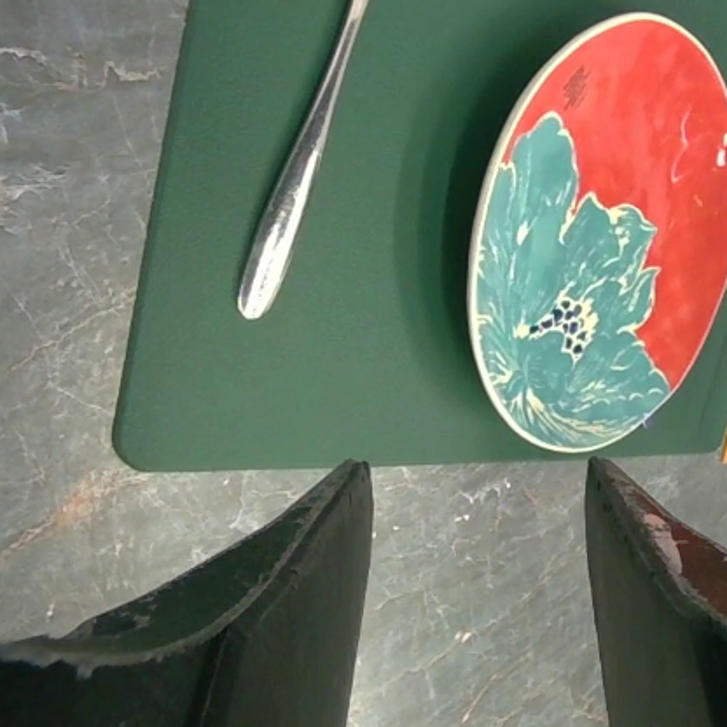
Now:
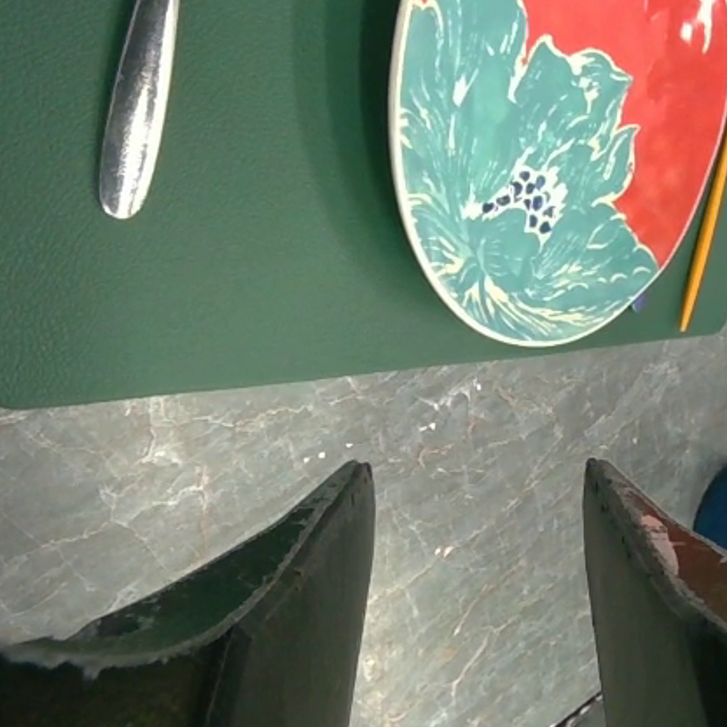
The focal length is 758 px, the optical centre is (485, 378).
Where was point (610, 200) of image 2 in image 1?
[632, 329]
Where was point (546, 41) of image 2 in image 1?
[591, 196]
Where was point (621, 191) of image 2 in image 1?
[642, 322]
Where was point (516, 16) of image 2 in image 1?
[570, 176]
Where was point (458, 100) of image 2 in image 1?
[520, 241]
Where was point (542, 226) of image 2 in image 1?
[576, 347]
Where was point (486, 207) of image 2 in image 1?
[533, 328]
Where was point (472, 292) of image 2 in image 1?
[517, 400]
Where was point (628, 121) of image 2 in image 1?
[651, 264]
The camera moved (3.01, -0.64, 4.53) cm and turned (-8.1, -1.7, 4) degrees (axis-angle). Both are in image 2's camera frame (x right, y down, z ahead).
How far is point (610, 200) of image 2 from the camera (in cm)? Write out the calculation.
Same point in image 1: (632, 329)
Lens distortion: small
Without the rotation = (632, 329) rotated by (8.1, 1.7, -4) degrees = (651, 208)
Shift in x = 651 - 610 = 41 px
Pixels from centre = 651 - 485 = 166 px
Depth = (focal length * move right - pixels from centre * move ahead) / shift = (758 * 3.01 - 166 * 4.53) / 41 = (2281.58 - 751.98) / 41 = 1529.6 / 41 = 37.3 cm
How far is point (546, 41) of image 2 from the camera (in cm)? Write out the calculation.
Same point in image 1: (591, 196)
Lens distortion: small
Without the rotation = (591, 196) rotated by (8.1, 1.7, -4) degrees = (602, 69)
Shift in x = 602 - 546 = 56 px
Pixels from centre = 602 - 485 = 117 px
Depth = (focal length * move right - pixels from centre * move ahead) / shift = (758 * 3.01 - 117 * 4.53) / 56 = (2281.58 - 530.01) / 56 = 1751.57 / 56 = 31.3 cm
